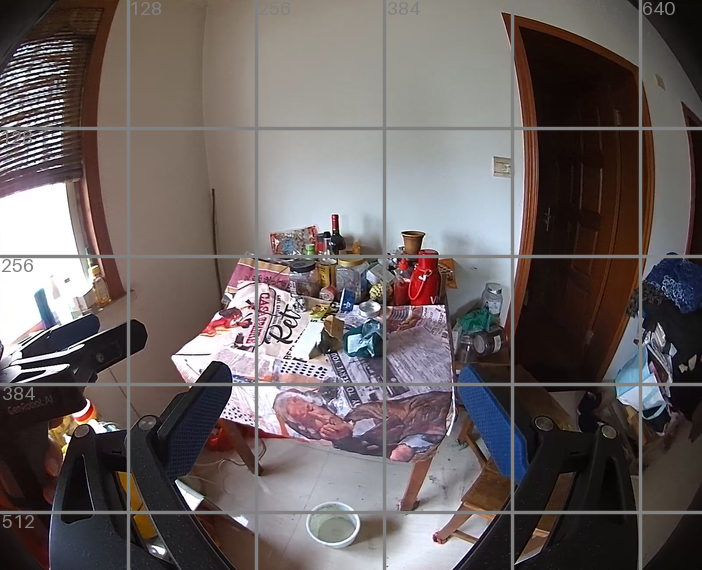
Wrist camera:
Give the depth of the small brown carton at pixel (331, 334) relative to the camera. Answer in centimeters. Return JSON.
{"estimate_cm": 70.3}
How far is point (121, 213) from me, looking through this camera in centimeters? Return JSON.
{"estimate_cm": 79.1}
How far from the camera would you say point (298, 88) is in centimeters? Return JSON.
{"estimate_cm": 95.4}
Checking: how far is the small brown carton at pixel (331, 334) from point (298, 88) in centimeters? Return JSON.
{"estimate_cm": 106.3}
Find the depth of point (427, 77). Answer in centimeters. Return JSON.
{"estimate_cm": 80.1}
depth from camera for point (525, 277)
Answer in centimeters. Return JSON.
{"estimate_cm": 101.4}
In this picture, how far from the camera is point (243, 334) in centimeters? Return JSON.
{"estimate_cm": 79.6}
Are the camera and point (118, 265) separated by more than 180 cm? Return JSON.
{"estimate": false}
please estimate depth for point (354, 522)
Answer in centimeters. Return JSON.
{"estimate_cm": 72.1}
